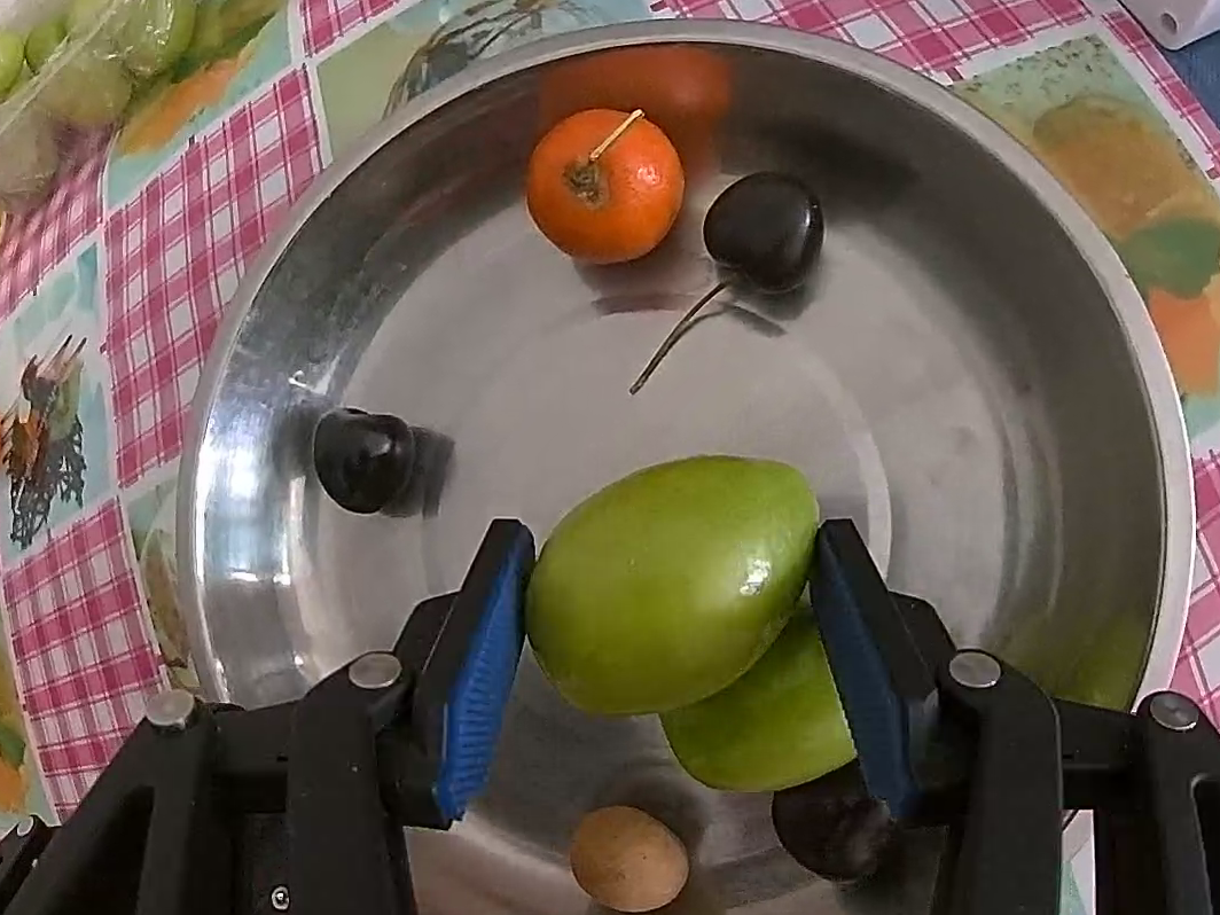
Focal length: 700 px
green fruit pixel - (670, 619)
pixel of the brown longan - (630, 857)
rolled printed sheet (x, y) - Not in this picture.
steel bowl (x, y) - (1071, 304)
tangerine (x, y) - (607, 186)
